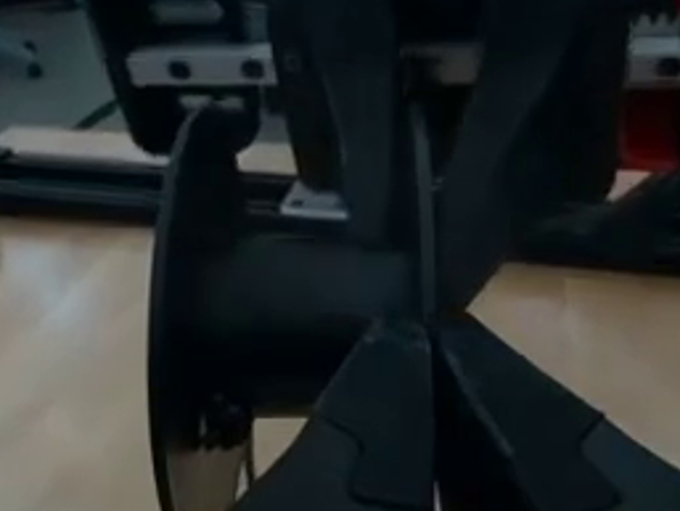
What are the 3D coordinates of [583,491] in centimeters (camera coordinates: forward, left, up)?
(6.4, -1.8, -1.7)

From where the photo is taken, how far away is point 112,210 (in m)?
0.62

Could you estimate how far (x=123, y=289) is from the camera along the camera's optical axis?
541 mm

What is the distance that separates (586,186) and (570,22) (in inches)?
1.63

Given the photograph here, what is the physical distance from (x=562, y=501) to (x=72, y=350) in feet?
1.48

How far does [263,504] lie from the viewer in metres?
0.06

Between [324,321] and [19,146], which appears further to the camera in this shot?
[19,146]

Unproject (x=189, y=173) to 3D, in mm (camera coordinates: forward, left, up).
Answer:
(137, 24, 13)

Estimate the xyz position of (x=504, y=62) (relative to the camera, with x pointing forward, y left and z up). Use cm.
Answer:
(17.5, -3.4, 4.0)

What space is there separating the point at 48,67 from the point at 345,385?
3809 mm

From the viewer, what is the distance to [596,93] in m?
0.18

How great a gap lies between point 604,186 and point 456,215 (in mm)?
59

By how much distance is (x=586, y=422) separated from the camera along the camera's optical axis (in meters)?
0.07

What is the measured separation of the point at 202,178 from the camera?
0.14m

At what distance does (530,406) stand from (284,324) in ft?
0.18

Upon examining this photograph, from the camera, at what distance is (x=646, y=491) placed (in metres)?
0.06

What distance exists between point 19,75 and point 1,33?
0.34 m

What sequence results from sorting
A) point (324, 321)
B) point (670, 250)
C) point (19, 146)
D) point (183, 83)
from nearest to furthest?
point (324, 321)
point (183, 83)
point (670, 250)
point (19, 146)

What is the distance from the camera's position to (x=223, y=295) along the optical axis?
131 millimetres

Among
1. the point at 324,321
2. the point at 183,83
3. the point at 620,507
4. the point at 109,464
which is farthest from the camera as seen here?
the point at 109,464

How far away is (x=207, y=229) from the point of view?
139mm

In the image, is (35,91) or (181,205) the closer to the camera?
(181,205)

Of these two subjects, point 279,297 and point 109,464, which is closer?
point 279,297
